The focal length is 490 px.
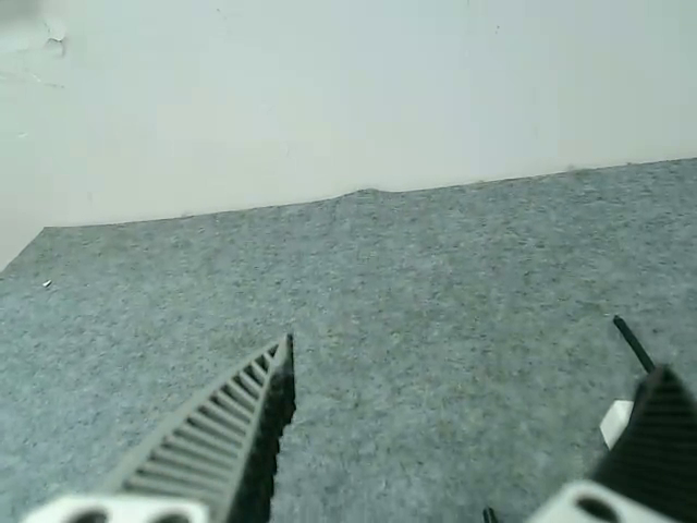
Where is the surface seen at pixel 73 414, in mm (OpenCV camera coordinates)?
(-165, 92, 300)

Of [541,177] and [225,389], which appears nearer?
[225,389]

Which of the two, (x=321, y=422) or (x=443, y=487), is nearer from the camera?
(x=443, y=487)

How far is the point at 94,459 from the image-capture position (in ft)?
0.894

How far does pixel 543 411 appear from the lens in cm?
25.0

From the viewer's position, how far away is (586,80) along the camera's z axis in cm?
39.2

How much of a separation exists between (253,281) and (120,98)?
0.225 metres

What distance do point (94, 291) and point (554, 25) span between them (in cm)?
41.4

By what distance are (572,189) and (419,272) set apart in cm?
16.4

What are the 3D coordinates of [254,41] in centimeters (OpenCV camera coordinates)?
(-7.5, -18.1, 40.6)

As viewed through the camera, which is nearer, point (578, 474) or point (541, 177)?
point (578, 474)

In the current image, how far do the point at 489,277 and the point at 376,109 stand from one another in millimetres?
183

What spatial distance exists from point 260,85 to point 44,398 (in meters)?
0.290

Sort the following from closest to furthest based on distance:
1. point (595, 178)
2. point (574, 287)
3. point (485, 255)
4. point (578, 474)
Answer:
point (578, 474)
point (574, 287)
point (485, 255)
point (595, 178)

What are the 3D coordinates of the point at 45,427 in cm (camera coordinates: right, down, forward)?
(-18.0, 9.9, 29.5)

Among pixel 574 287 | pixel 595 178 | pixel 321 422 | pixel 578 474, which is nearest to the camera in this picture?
pixel 578 474

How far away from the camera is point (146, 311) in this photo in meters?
0.368

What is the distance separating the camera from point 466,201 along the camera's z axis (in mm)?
422

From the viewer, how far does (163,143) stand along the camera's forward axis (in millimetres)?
473

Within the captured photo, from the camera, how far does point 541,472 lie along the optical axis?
0.226 m

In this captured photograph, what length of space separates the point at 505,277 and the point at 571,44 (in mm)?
192

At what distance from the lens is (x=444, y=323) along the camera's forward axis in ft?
1.016

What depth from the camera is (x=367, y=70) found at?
0.408 metres
